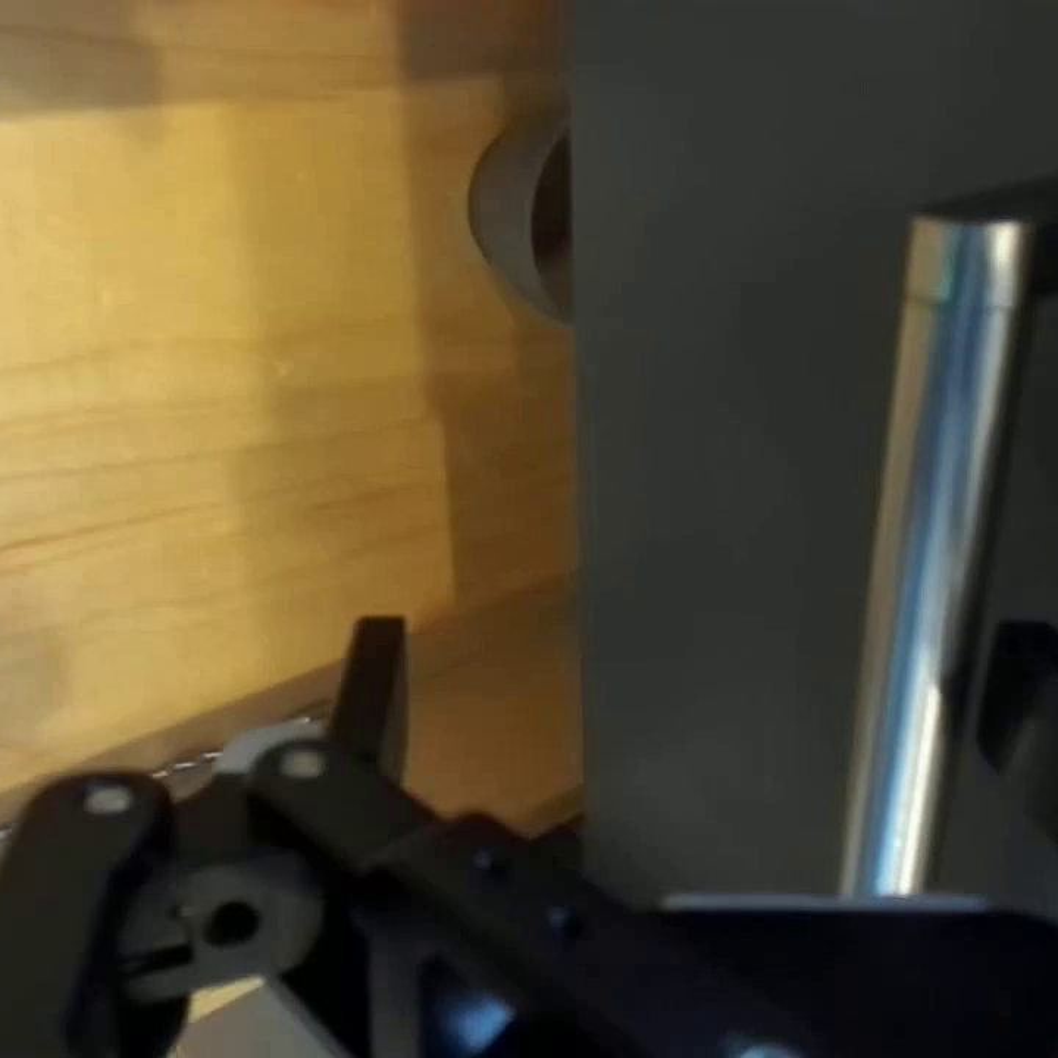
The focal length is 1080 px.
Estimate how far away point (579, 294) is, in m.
0.243
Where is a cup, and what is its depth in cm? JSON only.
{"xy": [519, 213], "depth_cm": 32.2}
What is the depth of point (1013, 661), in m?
0.151
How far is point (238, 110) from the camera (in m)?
0.304
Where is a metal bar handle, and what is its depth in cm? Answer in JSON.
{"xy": [930, 545], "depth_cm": 14.3}
